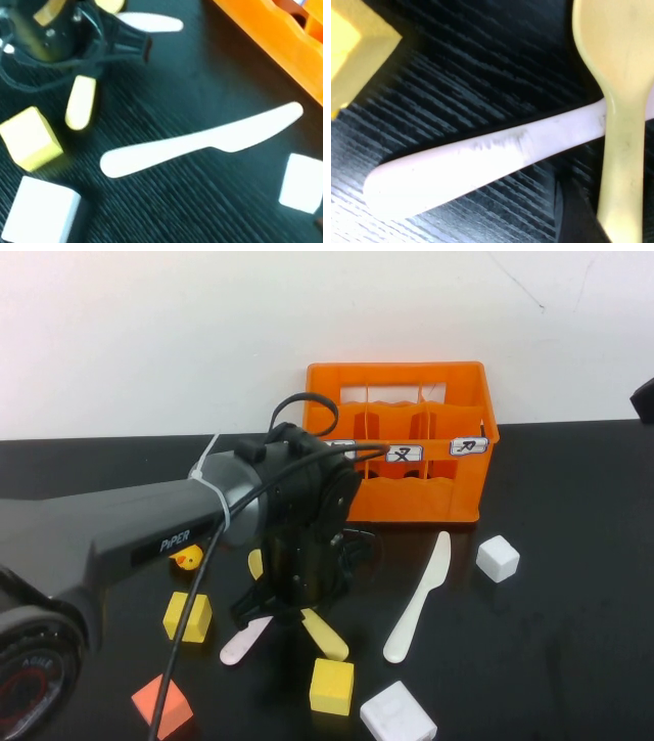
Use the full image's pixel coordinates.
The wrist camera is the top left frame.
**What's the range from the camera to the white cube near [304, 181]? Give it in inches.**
15.9 inches

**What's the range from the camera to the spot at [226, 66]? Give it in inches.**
17.7 inches

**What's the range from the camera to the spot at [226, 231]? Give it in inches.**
4.2 inches

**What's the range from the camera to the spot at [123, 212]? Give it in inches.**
16.2 inches

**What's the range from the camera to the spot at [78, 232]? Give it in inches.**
16.1 inches

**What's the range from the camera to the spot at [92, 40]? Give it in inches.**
15.4 inches

